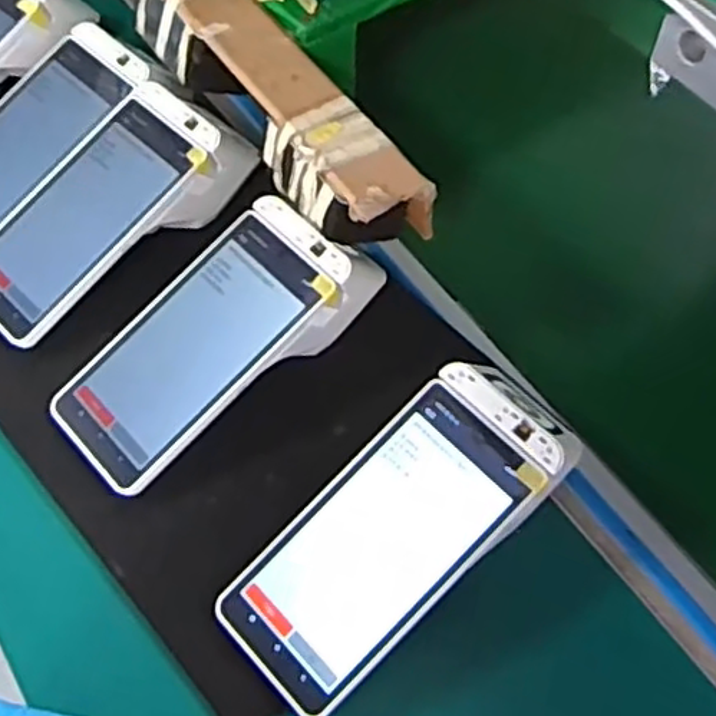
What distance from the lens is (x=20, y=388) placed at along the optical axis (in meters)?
0.51

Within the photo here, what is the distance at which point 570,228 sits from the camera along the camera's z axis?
0.77 m

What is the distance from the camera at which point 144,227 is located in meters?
0.53

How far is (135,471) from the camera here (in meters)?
0.47

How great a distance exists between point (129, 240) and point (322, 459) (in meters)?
0.19

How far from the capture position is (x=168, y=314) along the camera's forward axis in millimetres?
504

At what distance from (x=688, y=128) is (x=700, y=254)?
0.349ft

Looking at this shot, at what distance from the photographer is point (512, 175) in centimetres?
76.2

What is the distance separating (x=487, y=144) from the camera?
74.8 centimetres

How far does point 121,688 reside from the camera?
42.7cm

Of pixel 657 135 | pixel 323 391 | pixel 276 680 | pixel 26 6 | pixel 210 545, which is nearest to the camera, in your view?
pixel 276 680

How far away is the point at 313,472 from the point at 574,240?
1.308 ft

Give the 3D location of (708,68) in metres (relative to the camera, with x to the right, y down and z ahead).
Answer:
(0.169, -0.140, 0.411)

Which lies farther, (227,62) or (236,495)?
(227,62)

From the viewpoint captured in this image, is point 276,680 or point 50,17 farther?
point 50,17

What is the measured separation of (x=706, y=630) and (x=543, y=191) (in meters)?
0.43

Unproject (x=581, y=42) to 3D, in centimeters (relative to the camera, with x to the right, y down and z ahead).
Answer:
(18.5, -26.1, 70.5)

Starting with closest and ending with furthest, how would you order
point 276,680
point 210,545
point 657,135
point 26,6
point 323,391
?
point 276,680 → point 210,545 → point 323,391 → point 26,6 → point 657,135

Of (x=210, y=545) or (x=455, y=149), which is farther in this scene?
(x=455, y=149)

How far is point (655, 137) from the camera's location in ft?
2.35

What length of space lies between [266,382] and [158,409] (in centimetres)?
6.8

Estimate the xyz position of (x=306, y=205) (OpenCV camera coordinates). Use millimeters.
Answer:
(-30, -90, 498)

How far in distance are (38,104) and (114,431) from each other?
25.0 centimetres
